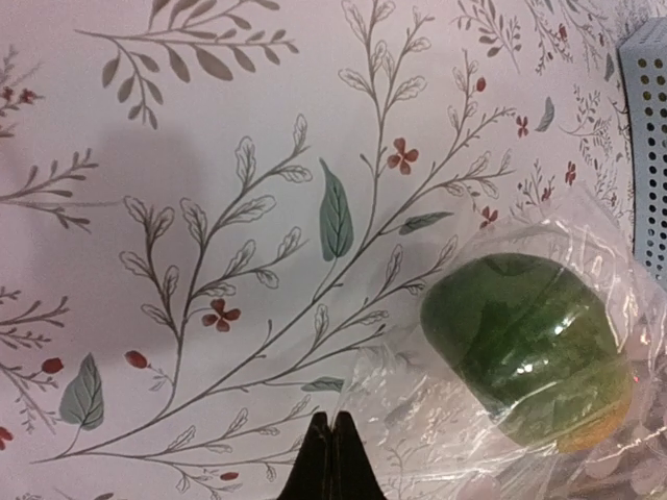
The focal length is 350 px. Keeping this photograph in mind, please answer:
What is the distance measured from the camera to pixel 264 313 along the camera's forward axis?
119mm

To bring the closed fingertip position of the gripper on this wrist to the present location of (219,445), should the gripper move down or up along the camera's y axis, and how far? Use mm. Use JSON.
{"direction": "down", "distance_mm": 28}

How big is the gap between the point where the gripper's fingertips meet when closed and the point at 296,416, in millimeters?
50

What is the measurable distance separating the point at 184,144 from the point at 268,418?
107mm

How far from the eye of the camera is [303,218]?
0.386ft

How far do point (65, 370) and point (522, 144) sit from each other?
0.22 m

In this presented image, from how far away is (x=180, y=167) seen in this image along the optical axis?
0.10 metres

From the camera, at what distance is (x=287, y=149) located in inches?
4.31

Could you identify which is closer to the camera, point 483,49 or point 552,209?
point 483,49

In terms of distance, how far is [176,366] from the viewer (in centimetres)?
10.9

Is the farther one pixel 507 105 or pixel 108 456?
pixel 507 105

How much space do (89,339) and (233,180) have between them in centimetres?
7.0

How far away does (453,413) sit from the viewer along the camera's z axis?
0.17 meters

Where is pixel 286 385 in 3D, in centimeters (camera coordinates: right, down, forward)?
(-1.7, 5.5, 13.0)

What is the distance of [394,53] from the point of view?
0.387 ft

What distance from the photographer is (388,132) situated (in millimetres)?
124

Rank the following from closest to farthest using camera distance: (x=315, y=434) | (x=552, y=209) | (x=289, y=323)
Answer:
(x=315, y=434) → (x=289, y=323) → (x=552, y=209)

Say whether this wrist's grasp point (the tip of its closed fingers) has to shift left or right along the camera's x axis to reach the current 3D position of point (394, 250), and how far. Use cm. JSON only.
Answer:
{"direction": "right", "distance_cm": 2.5}

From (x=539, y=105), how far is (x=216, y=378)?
8.11 inches

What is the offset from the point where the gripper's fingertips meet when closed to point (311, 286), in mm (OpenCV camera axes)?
(-7, -38, 33)

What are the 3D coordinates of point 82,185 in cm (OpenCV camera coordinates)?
(-7.1, -1.7, 8.4)

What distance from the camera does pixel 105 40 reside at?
0.08 m

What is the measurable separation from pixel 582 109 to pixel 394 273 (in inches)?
7.28

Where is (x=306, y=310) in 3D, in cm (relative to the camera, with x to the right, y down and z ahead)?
(-0.8, 2.4, 12.7)

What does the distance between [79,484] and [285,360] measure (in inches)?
4.21

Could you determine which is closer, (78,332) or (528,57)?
(78,332)

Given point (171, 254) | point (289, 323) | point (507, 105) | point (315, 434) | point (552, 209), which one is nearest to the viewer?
point (315, 434)
